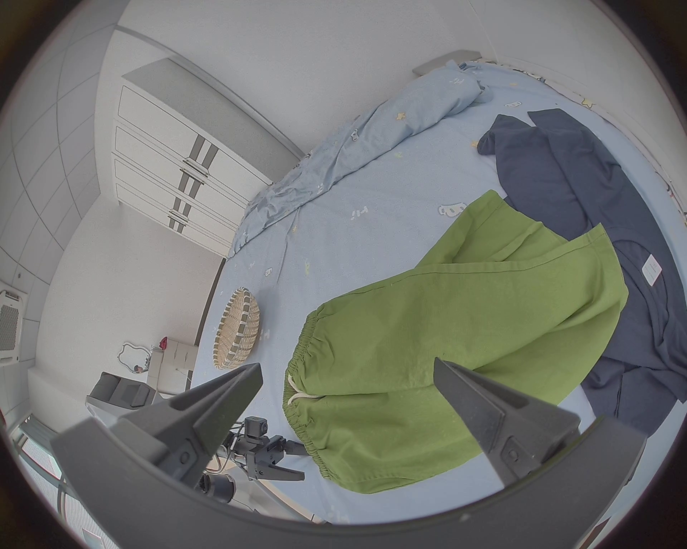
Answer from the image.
**Question:** How far is point (259,173) from where the picture was taken?
**Answer:** 117.7 cm

**Question:** How far away does point (204,395) sit from the point where this was shot?
**Answer:** 5.2 cm

**Question:** What's the as-the-crow-flies distance from point (359,344) to point (378,308)?
**Answer:** 5.9 cm

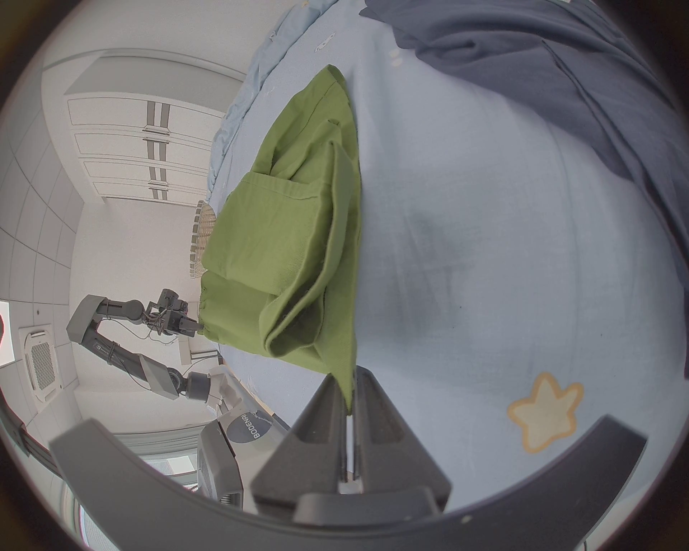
**Question:** How far is point (369,232) from where the picture was taken?
**Answer:** 10.9 cm

**Question:** How far away does point (437,346) sit from the point where this was shot?
**Answer:** 7.9 cm

**Question:** What's the as-the-crow-flies distance from point (399,319) to point (238,367)?
**Answer:** 36.2 cm

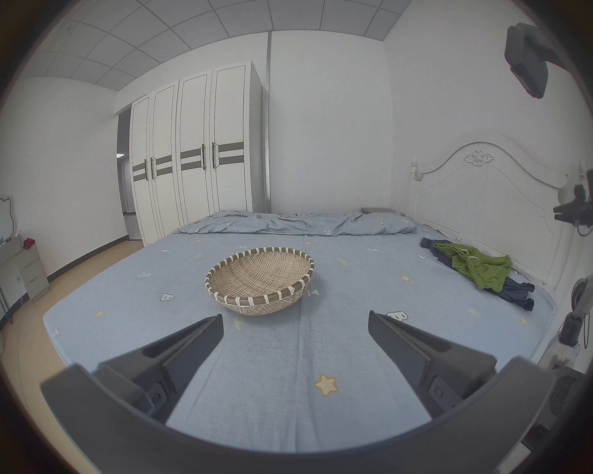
**Question:** How far is point (275,153) from where the picture was taken?
**Answer:** 173.4 cm

**Question:** How far away does point (378,186) sit from the point where this was shot?
**Answer:** 183.0 cm

**Question:** What's the as-the-crow-flies distance from point (378,186) to point (327,210)?
**Answer:** 73.0 cm

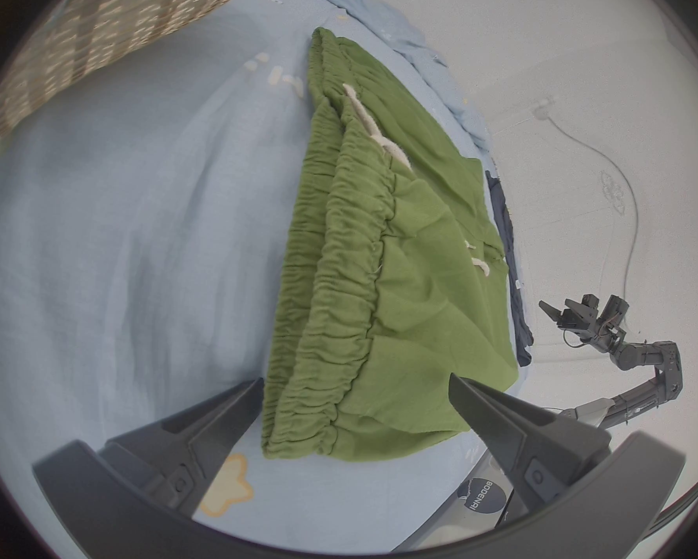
**Question:** How far is point (390,192) from where the picture was taken?
**Answer:** 9.5 cm

**Question:** How far away does point (416,132) sit from the point where this was shot?
**Answer:** 14.6 cm

**Question:** What's the as-the-crow-flies distance from point (376,205) to point (497,215)?
**Answer:** 63.1 cm

